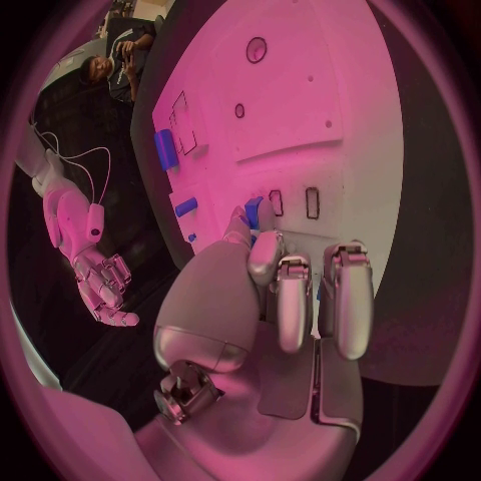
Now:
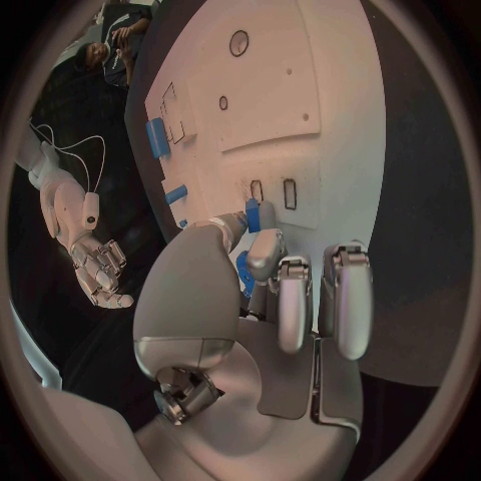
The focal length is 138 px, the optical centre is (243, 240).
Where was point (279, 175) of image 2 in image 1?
[300, 184]
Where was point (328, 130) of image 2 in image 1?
[350, 136]
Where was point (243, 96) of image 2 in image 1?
[261, 103]
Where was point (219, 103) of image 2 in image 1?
[235, 111]
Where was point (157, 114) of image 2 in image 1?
[166, 125]
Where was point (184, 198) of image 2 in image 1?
[194, 211]
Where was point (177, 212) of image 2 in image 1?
[186, 227]
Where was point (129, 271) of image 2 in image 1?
[133, 286]
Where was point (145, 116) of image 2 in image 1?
[153, 128]
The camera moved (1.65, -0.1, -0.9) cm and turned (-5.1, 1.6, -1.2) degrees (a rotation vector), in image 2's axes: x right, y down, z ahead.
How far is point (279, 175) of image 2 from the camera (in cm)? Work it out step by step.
Match in image 1: (300, 184)
Lens distortion: too large to triangulate
Estimated depth ≈ 12.1 cm
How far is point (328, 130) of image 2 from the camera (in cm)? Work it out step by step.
Match in image 1: (350, 136)
Lens distortion: too large to triangulate
Estimated depth ≈ 8.1 cm
